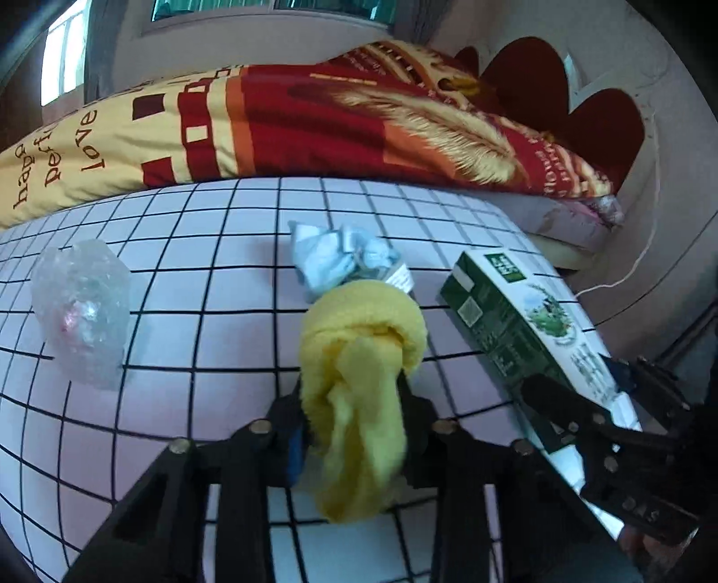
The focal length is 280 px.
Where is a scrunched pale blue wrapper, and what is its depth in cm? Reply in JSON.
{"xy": [341, 258], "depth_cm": 16.4}
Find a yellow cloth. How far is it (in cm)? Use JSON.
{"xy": [360, 381], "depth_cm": 8.6}
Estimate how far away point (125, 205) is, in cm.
20.3
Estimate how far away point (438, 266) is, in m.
0.215
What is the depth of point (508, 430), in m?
0.131
